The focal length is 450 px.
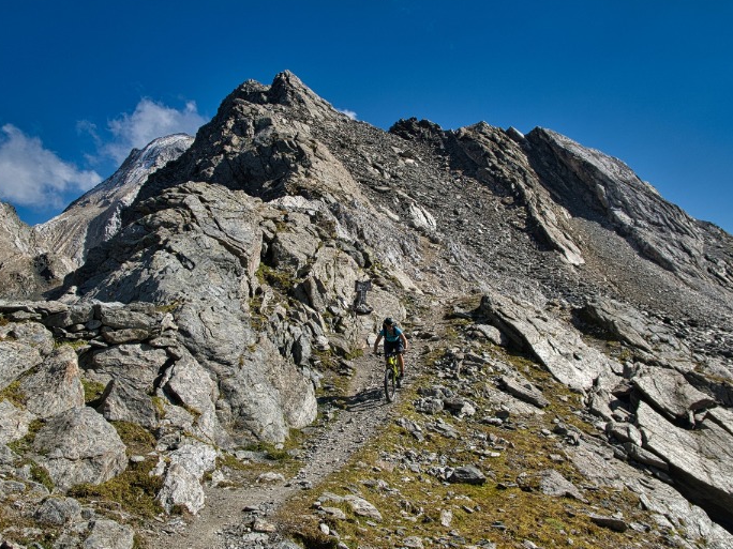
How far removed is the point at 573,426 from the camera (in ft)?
65.1

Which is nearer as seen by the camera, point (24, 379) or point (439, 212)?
point (24, 379)

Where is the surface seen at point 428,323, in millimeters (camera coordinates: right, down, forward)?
(4298, 3419, 31326)

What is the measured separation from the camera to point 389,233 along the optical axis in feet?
156

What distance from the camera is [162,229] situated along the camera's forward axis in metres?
24.5

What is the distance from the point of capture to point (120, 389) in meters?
12.8

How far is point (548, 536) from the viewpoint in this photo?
36.0ft

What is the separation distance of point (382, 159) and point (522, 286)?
34736 millimetres

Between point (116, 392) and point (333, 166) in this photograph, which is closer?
point (116, 392)

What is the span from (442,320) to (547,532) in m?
20.9

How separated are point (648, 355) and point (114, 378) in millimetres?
32629

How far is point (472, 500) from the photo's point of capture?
1232 centimetres

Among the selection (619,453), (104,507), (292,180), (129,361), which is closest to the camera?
(104,507)

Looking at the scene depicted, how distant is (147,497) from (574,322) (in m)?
34.6

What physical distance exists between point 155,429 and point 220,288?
8813 millimetres

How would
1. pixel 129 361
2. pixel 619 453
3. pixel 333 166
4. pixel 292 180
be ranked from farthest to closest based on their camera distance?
pixel 333 166
pixel 292 180
pixel 619 453
pixel 129 361

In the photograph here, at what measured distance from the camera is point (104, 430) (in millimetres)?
11097

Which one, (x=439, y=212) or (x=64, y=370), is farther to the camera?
(x=439, y=212)

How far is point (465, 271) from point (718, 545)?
119 feet

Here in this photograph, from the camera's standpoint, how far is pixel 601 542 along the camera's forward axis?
459 inches

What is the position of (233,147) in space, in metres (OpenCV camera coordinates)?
(-18.50, -17.72, 61.79)

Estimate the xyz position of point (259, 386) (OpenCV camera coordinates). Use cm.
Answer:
(-412, 433, 1731)

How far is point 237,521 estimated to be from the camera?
31.7 feet
